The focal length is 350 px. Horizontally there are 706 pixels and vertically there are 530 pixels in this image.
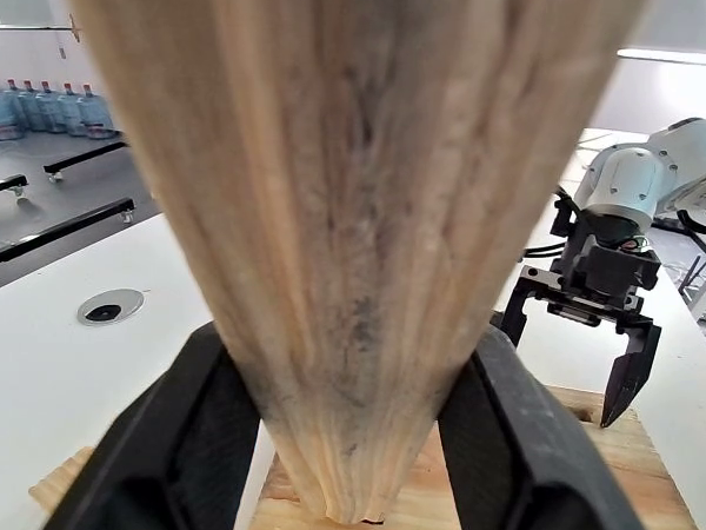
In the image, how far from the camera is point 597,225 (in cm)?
26.0

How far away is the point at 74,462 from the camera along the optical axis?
21.6 centimetres

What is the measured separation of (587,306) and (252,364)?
0.881 ft

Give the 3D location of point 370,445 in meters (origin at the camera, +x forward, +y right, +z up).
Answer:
(0.080, 0.004, -0.042)

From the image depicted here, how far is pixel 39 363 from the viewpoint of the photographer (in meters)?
0.290

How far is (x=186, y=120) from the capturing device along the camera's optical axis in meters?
0.039

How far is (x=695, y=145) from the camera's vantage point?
0.894 ft

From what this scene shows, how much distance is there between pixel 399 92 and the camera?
36mm

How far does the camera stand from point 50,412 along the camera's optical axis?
0.832ft

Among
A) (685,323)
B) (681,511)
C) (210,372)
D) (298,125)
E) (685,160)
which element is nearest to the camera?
(298,125)

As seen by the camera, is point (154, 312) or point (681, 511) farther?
point (154, 312)

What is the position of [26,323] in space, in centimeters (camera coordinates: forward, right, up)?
(32.7, -29.9, -5.4)

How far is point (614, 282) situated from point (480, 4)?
25.7cm

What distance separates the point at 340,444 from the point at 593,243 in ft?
0.781

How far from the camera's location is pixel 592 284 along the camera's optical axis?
23.8 centimetres

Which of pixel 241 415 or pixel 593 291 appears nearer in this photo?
pixel 241 415

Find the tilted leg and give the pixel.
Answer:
(345, 212)
